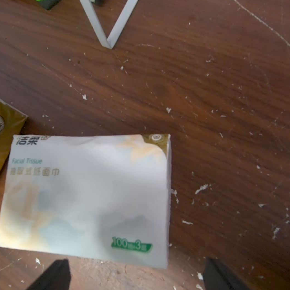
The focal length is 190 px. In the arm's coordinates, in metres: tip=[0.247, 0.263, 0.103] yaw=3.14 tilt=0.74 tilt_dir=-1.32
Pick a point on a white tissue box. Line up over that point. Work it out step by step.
White tissue box: pixel (85, 199)
Spot straight below the gripper: (147, 258)
Error right in the image ≈ -0.044 m
Error up in the image ≈ 0.037 m
Image right, in the arm's axes = (cos(yaw), sin(yaw)) = (cos(3.14), sin(3.14)) = (-1.000, 0.002)
Image up, in the arm's axes = (-sin(yaw), cos(yaw)) = (-0.002, -1.000)
Move = error right × image right + error up × image up = -0.044 × (-1.000, 0.002) + 0.037 × (-0.002, -1.000) = (0.044, -0.037) m
Goal = tip + move = (0.247, 0.263) + (0.044, -0.037) = (0.291, 0.226) m
Distance to move = √(0.044² + (-0.037)²) = 0.057 m
Already lined up (within 0.02 m)? 0.057 ≥ 0.02, so no
